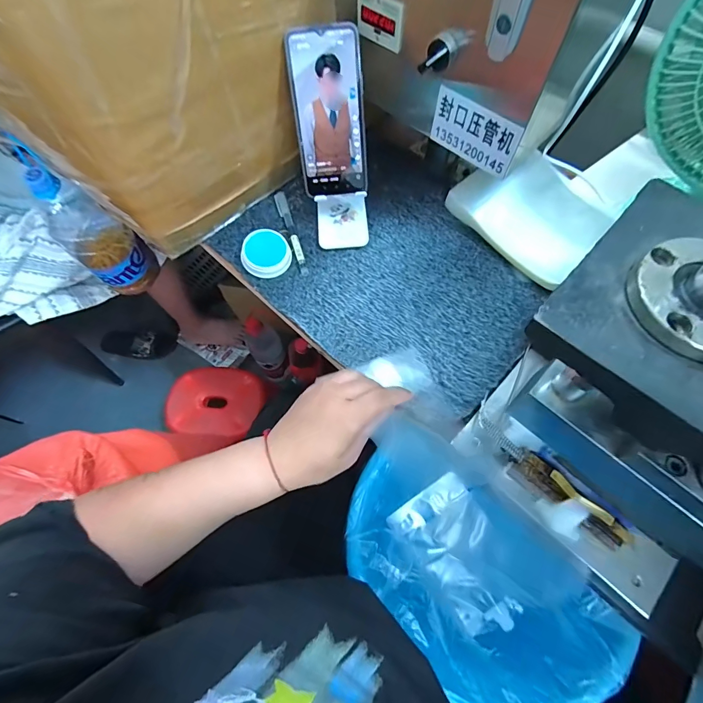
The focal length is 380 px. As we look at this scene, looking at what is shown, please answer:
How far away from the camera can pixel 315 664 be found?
1.049ft

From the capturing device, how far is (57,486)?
464 millimetres

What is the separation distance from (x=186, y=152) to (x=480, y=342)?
39.3 centimetres

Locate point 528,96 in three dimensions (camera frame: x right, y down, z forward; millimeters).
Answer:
(206, -297, 441)

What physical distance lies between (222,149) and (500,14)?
30.0 cm

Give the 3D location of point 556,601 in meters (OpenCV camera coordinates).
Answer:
(0.253, 0.308, 0.467)

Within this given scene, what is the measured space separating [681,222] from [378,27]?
0.374 metres

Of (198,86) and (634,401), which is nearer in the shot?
(634,401)

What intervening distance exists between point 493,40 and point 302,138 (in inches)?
8.38

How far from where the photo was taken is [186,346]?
3.800ft

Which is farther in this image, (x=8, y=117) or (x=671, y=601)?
(x=8, y=117)

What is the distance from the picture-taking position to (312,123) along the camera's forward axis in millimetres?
431

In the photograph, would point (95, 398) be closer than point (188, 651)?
No

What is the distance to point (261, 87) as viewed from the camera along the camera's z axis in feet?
1.346

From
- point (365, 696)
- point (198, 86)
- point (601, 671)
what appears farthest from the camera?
point (601, 671)

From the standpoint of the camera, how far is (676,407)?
137 millimetres

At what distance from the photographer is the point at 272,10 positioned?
36.6 centimetres

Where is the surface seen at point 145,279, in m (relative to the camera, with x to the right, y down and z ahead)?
(-0.372, -0.130, 0.684)

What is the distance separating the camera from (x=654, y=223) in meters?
0.172

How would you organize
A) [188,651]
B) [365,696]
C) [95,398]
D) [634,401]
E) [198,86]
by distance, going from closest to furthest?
[634,401] → [188,651] → [365,696] → [198,86] → [95,398]

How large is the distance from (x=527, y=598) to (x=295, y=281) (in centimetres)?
50.7

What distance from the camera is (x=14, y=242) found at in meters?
0.718

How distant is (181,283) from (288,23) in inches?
33.94
